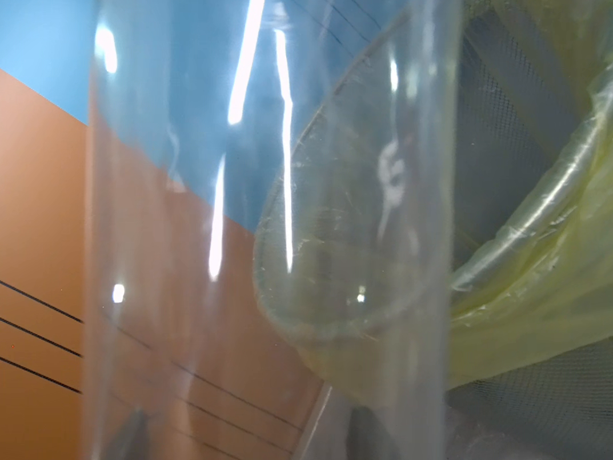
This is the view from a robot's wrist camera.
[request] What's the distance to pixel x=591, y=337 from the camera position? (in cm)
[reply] About 16.5 cm.
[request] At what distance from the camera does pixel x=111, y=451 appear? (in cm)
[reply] About 7.6 cm.
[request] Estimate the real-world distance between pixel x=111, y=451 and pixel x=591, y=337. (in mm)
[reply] About 172 mm.
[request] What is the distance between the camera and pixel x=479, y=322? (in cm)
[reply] About 16.4 cm.
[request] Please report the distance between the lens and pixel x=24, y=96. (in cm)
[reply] About 40.6 cm.
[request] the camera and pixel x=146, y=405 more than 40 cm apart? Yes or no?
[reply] No.
